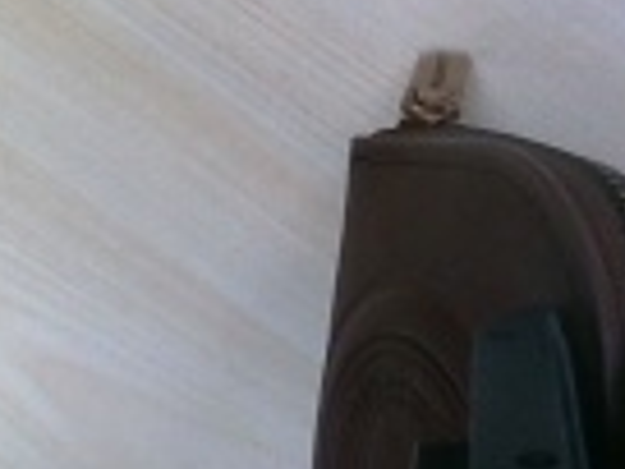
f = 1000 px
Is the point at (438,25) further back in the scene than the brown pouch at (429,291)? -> Yes.
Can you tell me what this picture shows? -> It shows a dark brown pouch with a zipper lying on a pale, wood-grained surface, with part of a dark gripper in front of it.
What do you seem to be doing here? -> I seem to be reaching for or handling a zippered pouch.
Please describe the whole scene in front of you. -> A dark brown, leather-like pouch with a curved edge and a raised rounded design lies on a light surface with a streaky wood grain. A brass-coloured zipper pull sticks out from its top edge. A dark piece that looks like part of my gripper is in front of the pouch, and the image is rather blurry.
